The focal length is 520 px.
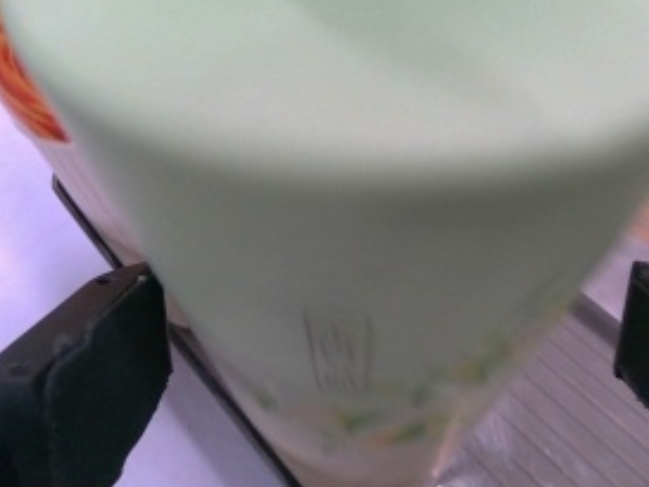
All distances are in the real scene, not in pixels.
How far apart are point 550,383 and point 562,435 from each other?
0.02 meters

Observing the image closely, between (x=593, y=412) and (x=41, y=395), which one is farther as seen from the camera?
(x=593, y=412)

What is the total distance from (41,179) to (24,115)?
0.18 meters

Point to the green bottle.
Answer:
(379, 264)

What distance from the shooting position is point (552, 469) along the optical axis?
189 mm

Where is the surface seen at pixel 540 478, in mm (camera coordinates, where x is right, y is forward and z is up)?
(81, 187, -88)

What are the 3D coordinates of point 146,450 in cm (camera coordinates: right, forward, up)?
(-7.0, 20.4, -8.1)

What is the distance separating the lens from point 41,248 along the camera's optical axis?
26.2 cm

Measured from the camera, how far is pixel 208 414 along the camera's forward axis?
21.0cm

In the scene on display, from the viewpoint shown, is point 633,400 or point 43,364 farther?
point 633,400

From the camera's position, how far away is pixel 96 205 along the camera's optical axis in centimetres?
15.5

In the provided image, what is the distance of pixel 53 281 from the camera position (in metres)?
0.25

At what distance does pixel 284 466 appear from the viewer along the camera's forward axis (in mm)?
193

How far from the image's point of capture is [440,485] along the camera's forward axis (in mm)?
188

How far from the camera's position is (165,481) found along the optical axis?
0.647 feet

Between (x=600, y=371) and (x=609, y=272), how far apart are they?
0.04m

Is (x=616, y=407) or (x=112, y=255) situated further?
(x=616, y=407)
